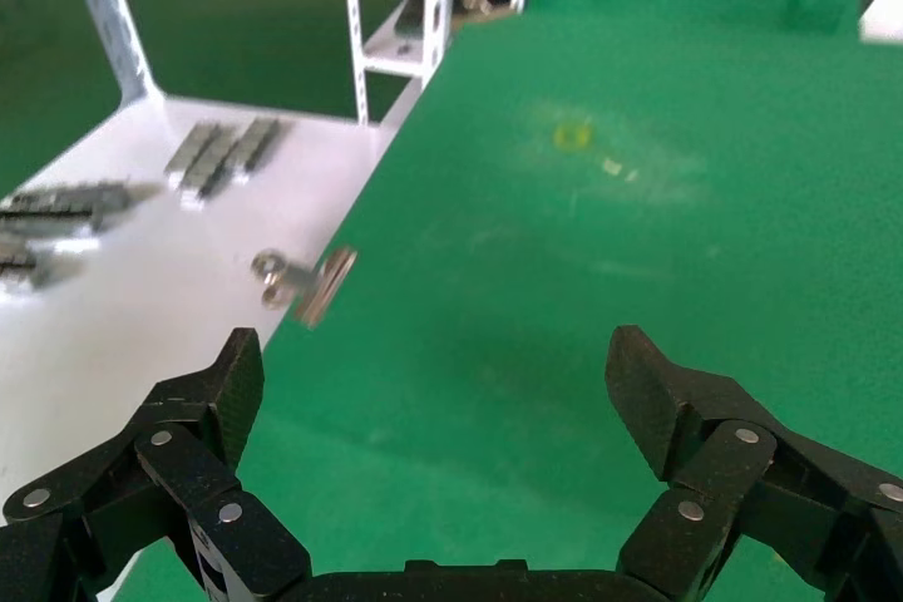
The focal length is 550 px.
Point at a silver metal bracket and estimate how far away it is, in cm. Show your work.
Pixel: (292, 279)
Edge pixels: (261, 253), (336, 291)
Apparent size = √((336 − 261)² + (291 − 253)²) = 84 px
Real size ≈ 5.7 cm
Distance = focal length × real size / apparent size = 550 × 5.7 / 84 = 37.3 cm
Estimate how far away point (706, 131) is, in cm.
50.9
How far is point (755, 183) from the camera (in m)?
0.455
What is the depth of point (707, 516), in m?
0.085
